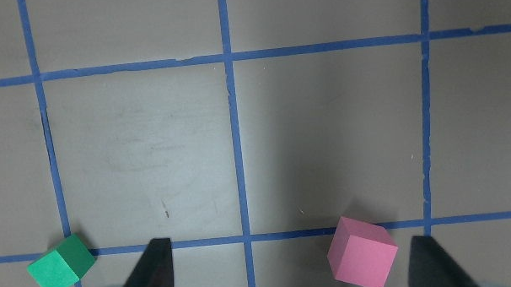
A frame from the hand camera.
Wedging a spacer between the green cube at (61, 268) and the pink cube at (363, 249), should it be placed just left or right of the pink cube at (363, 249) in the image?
Left.
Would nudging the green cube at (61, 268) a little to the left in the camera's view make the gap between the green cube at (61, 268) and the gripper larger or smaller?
Larger.
